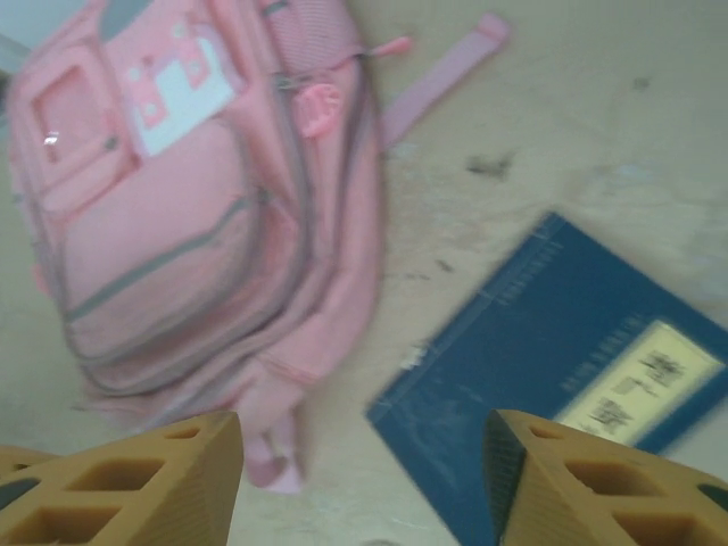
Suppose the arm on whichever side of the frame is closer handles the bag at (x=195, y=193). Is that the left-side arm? Yes
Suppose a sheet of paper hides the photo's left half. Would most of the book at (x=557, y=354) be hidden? No
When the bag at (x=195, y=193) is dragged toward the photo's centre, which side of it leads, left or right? Right
